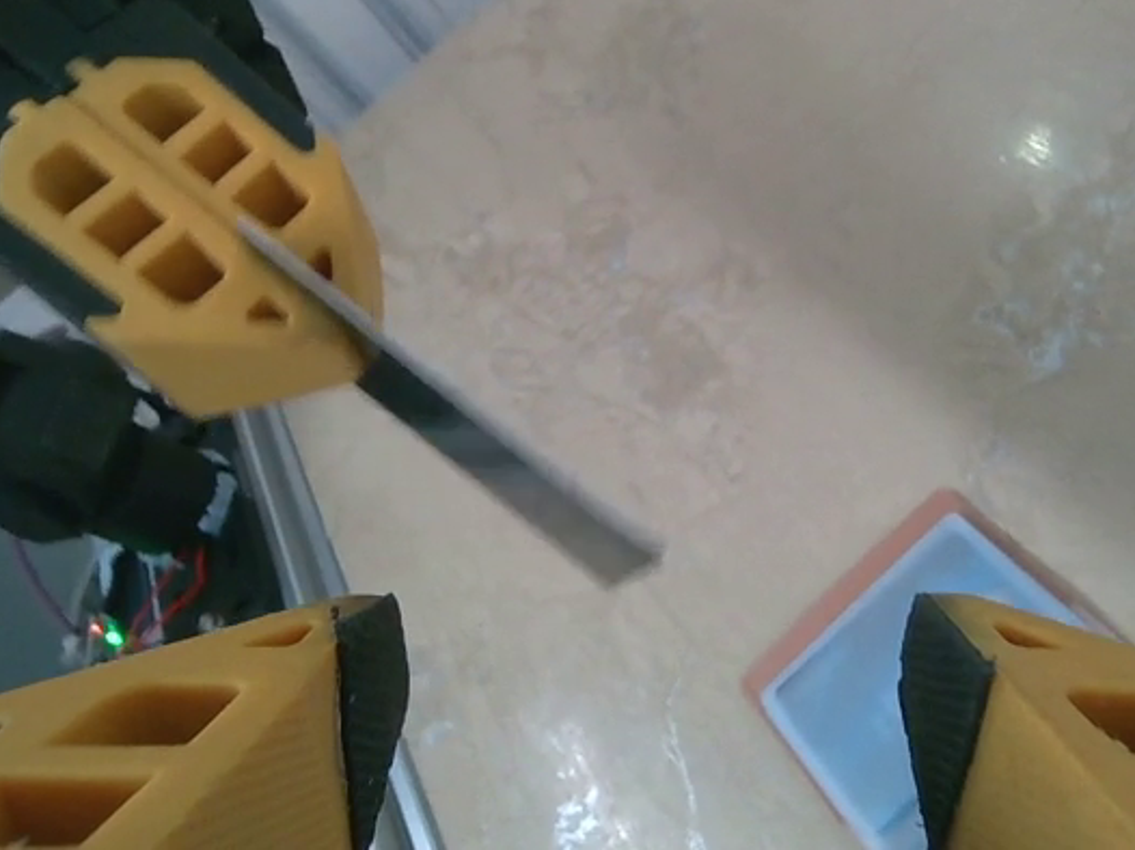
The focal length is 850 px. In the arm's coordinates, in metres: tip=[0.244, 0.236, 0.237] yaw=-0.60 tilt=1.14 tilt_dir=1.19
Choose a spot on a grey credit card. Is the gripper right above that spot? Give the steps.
Grey credit card: pixel (415, 395)
Going straight down, the gripper lands at: (965, 827)
Gap right in the image ≈ -0.052 m
Gap up in the image ≈ 0.051 m
Image right, in the arm's axes = (cos(yaw), sin(yaw)) = (cos(-0.60), sin(-0.60)) = (0.825, -0.565)
Image up, in the arm's axes = (-sin(yaw), cos(yaw)) = (0.565, 0.825)
Move = gap right × image right + gap up × image up = -0.052 × (0.825, -0.565) + 0.051 × (0.565, 0.825) = (-0.014, 0.071) m
New position = tip + move = (0.244, 0.236) + (-0.014, 0.071) = (0.230, 0.307) m
Length of the move = √((-0.014)² + 0.071²) = 0.072 m
Lined up (within 0.02 m)? 0.072 ≥ 0.02, so no
